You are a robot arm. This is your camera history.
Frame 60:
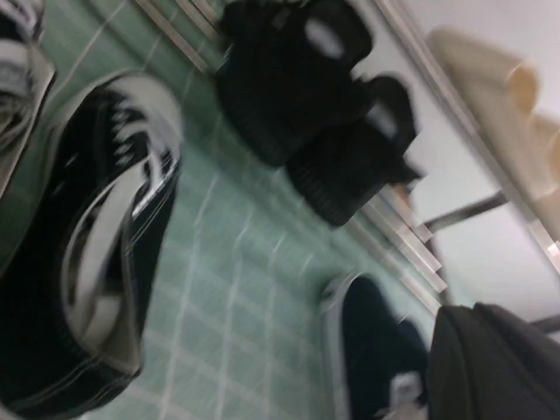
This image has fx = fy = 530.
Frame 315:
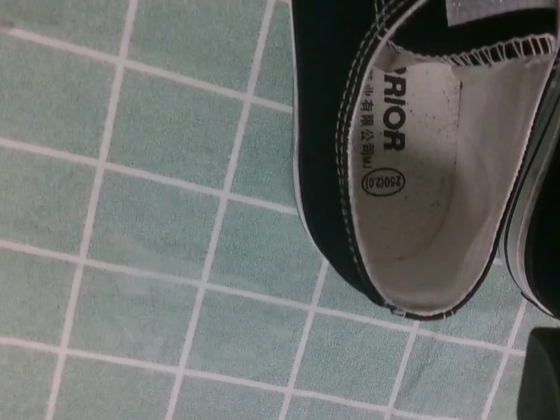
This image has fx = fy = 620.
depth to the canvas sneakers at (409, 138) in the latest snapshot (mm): 250
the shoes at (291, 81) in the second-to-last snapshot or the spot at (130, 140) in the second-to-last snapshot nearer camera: spot at (130, 140) in the second-to-last snapshot
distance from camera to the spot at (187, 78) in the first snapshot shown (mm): 577
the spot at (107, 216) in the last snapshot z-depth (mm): 270
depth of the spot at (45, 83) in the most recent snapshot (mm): 259
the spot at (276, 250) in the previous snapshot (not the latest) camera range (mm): 563
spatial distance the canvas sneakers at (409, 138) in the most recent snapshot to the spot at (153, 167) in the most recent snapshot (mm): 107
